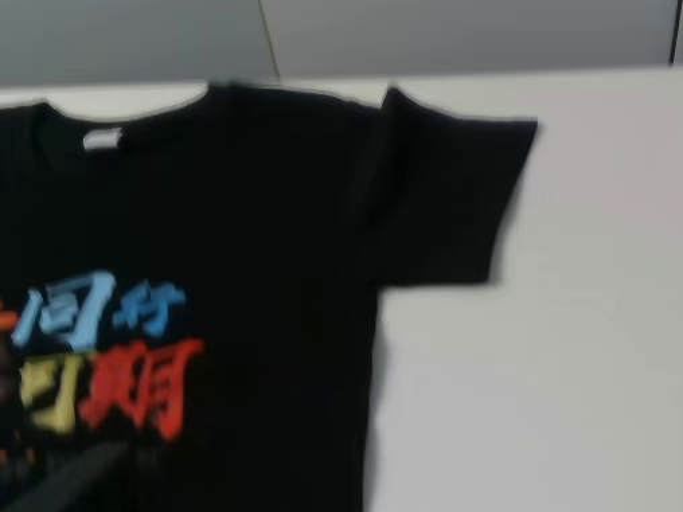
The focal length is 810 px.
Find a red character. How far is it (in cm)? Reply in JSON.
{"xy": [151, 394], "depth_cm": 47.3}
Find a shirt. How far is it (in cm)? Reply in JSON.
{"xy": [202, 253], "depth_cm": 55.4}
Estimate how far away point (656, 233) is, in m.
0.529
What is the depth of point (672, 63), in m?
0.775
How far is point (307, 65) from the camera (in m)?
0.796
